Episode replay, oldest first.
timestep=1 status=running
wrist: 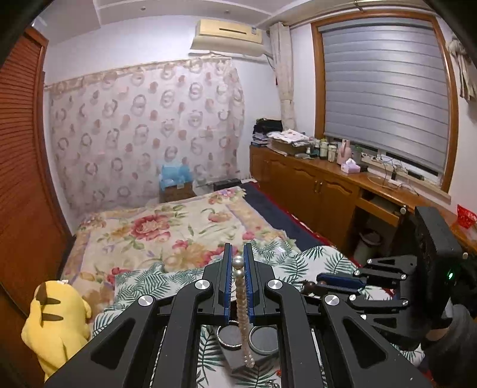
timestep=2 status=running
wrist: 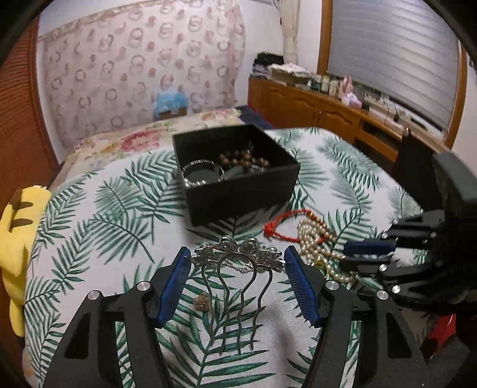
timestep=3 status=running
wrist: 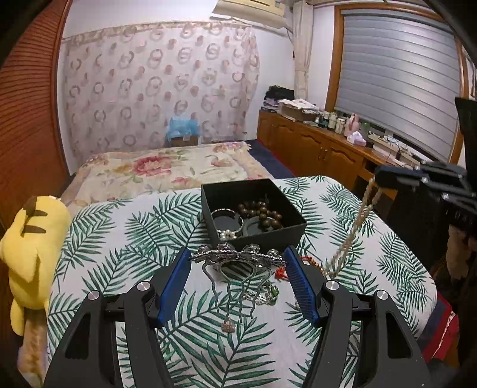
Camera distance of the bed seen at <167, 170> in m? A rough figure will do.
1.1 m

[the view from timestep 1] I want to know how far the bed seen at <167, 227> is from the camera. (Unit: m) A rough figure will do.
1.1 m

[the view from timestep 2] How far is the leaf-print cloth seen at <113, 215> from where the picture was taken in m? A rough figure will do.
0.2 m

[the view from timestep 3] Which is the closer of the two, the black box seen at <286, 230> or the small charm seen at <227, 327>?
the small charm

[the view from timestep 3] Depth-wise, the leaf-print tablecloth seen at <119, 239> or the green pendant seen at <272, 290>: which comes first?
the green pendant

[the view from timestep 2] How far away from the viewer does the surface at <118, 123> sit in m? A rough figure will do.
1.5 m

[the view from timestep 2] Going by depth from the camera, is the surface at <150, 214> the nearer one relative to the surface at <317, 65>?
yes

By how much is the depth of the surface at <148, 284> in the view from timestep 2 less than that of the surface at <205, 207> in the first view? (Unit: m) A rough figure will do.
1.2 m

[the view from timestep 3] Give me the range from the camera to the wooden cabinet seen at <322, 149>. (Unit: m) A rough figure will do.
1.4 m

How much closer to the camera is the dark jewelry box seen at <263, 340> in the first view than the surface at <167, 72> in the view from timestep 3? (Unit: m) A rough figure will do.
1.2 m

